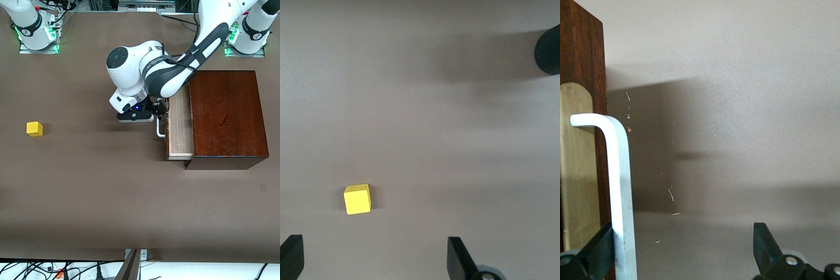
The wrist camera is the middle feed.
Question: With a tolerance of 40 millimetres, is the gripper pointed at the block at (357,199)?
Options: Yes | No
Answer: No

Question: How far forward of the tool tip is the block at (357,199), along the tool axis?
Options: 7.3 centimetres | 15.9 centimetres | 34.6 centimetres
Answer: 34.6 centimetres

